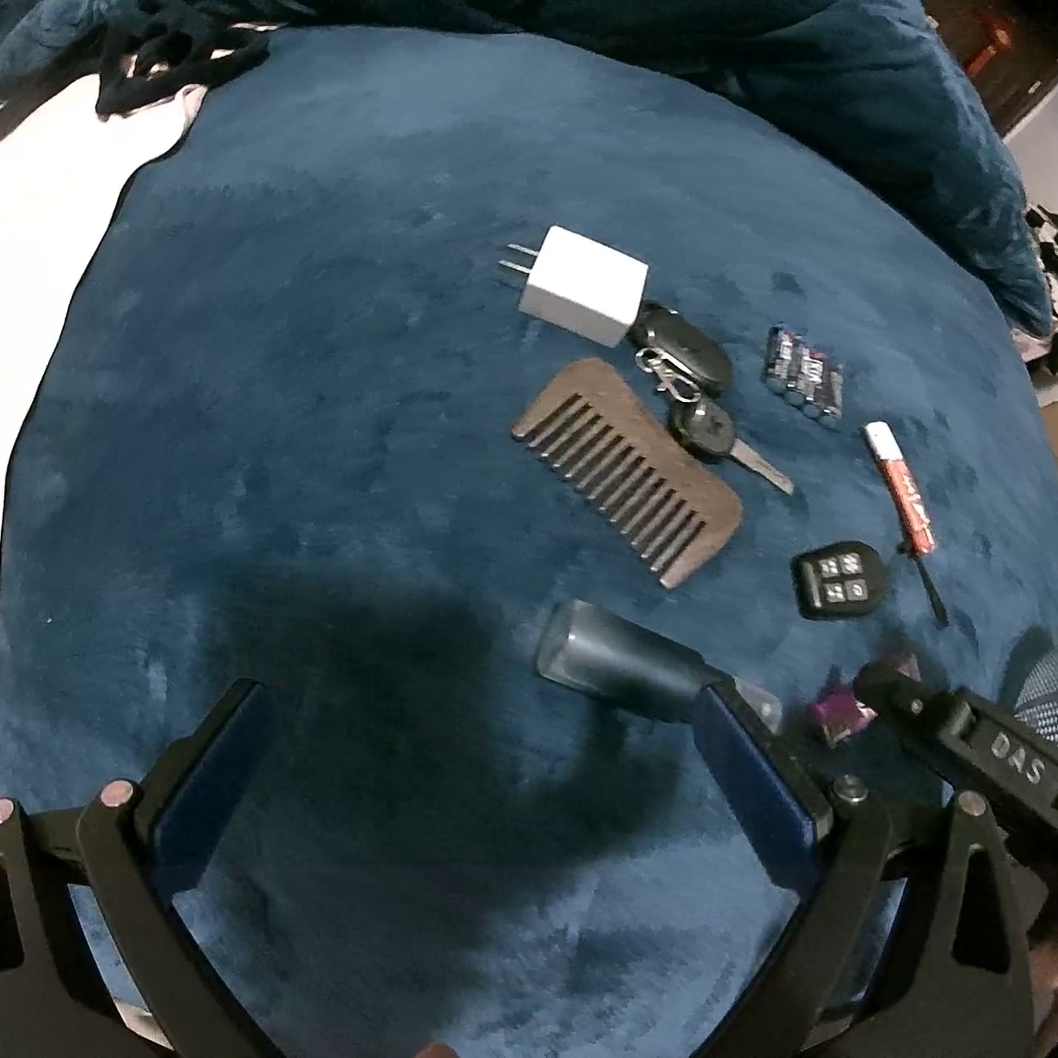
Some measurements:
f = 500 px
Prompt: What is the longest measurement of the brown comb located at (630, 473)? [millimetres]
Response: Best guess, 92 millimetres.

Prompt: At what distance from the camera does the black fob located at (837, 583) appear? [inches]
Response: About 7.0 inches from the camera.

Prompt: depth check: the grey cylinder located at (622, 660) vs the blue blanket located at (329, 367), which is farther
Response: The blue blanket is the farther one.

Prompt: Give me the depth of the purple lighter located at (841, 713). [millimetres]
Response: 162 millimetres, roughly.

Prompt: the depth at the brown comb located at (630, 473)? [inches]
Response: Maybe 7.2 inches.

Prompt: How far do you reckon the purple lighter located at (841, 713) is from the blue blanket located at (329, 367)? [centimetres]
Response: Looks like 25.0 centimetres.

